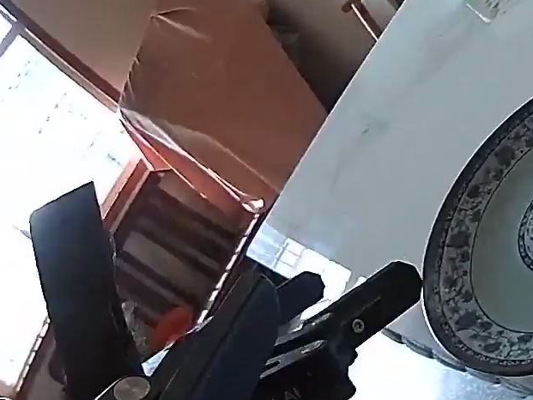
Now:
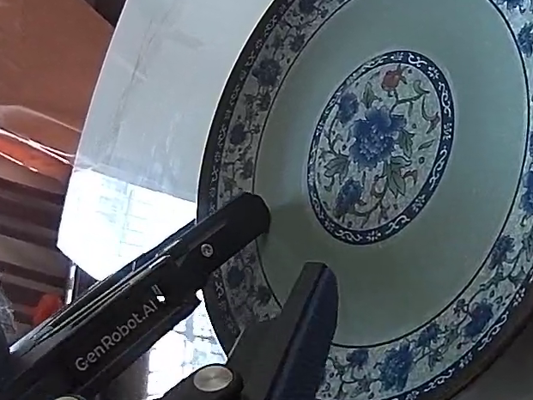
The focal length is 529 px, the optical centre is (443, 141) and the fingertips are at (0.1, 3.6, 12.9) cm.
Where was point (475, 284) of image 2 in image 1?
out of view
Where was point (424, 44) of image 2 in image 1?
out of view
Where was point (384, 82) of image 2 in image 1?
out of view
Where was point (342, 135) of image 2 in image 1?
out of view
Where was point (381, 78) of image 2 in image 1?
out of view
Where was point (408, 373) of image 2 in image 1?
out of view
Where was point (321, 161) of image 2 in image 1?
[531, 221]
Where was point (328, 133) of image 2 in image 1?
out of view
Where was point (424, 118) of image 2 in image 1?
out of view
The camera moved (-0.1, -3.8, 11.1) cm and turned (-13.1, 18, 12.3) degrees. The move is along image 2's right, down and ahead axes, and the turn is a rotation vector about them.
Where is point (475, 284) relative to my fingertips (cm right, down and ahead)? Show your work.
Same point in image 1: out of view, so can't triangulate
Depth ≈ 13.4 cm
Right of the camera = (x − centre x) × depth / focal length = (475 − 443) × 13.4 / 529 = 0.8 cm
Down from the camera = (y − centre y) × depth / focal length = (284 − 141) × 13.4 / 529 = 3.6 cm
From the fingertips = (right, down, depth) − fingertips = (0.8, 3.6, 13.4) − (0.1, 3.6, 12.9) = (0.7, 0.0, 0.5) cm
Between the fingers? yes
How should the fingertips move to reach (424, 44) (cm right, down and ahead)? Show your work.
Same point in image 1: out of view, so can't triangulate
Depth ≈ 17.5 cm
Right of the camera = (x − centre x) × depth / focal length = (424 − 443) × 17.5 / 529 = -0.6 cm
Down from the camera = (y − centre y) × depth / focal length = (44 − 141) × 17.5 / 529 = -3.2 cm
From the fingertips = (right, down, depth) − fingertips = (-0.6, -3.2, 17.5) − (0.1, 3.6, 12.9) = (-0.7, -6.8, 4.6) cm
Between the fingers? no
